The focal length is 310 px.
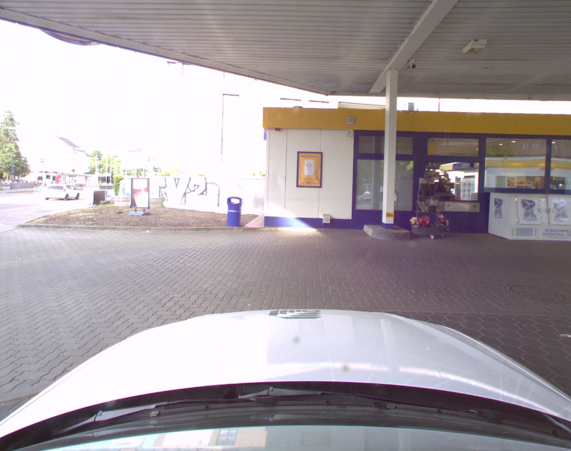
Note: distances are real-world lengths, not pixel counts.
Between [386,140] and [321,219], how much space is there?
2910 mm

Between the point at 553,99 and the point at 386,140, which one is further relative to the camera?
the point at 553,99

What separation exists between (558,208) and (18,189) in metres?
57.1

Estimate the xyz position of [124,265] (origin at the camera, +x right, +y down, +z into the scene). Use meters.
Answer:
(-3.01, 0.72, 6.05)

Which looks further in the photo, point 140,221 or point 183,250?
point 140,221

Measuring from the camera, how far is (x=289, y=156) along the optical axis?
30.1 feet

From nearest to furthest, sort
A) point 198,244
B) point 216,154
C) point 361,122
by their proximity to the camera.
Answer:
point 198,244
point 361,122
point 216,154

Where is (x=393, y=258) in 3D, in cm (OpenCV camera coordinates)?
(212, 62, 624)

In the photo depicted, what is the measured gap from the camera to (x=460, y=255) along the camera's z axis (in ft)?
21.5

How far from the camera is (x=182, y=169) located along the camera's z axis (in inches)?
1520

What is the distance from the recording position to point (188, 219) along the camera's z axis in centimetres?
1157

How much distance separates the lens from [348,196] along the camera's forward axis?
929 centimetres

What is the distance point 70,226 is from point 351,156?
9.37m

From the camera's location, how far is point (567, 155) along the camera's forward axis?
42.6ft

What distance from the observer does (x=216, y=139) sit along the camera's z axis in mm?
38593

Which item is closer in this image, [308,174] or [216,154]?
[308,174]

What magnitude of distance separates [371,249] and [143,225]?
7.20 m

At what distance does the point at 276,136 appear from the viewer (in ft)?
30.2

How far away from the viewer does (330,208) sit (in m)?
9.31

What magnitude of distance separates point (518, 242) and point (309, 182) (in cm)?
556

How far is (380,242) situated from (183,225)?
6.10 metres

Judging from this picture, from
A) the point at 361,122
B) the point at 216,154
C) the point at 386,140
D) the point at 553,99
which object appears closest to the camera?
the point at 386,140

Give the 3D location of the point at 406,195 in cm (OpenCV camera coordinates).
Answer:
(360, -91, 926)
